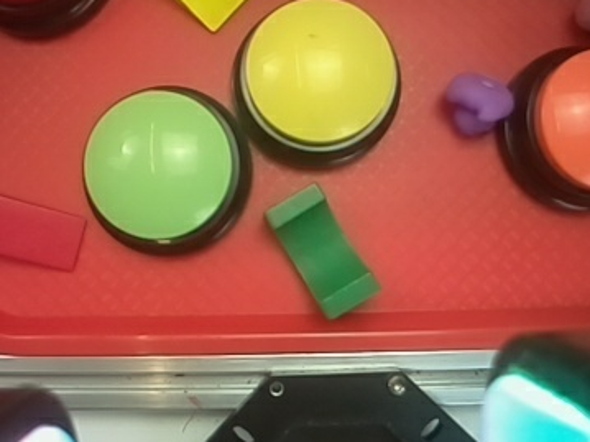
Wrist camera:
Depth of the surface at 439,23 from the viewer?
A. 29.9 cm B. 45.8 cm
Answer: A
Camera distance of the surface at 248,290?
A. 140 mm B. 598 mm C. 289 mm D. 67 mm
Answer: C
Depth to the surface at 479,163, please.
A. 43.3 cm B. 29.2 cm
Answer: B
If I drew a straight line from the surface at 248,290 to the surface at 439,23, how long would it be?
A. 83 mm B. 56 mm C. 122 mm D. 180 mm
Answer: D
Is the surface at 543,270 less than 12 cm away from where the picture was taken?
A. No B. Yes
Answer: A
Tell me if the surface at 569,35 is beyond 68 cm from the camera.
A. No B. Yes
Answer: A
